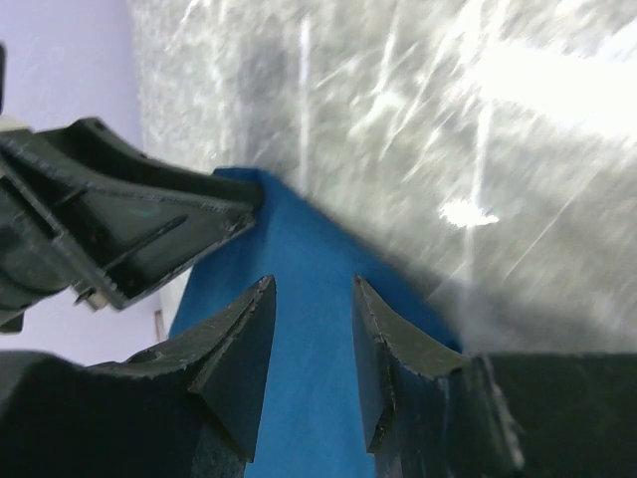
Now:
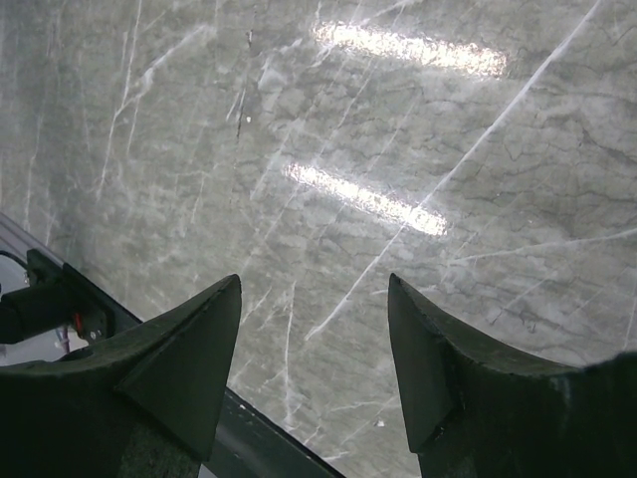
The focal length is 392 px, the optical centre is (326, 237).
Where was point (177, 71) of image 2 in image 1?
hidden
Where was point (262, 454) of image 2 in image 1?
out of view
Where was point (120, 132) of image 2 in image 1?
hidden
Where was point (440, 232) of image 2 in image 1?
out of view
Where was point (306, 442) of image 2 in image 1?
out of view
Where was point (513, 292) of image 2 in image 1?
out of view
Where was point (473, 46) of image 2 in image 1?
out of view
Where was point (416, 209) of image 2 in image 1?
out of view
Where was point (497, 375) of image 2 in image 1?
on the gripper
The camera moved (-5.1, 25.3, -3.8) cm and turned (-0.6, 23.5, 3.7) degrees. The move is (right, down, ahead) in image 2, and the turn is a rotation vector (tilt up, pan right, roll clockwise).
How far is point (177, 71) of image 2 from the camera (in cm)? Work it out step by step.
Same point in image 1: hidden, so can't triangulate
Depth ≈ 31.8 cm
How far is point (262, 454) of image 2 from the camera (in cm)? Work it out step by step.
Same point in image 1: out of view, so can't triangulate
Depth ≈ 37.1 cm
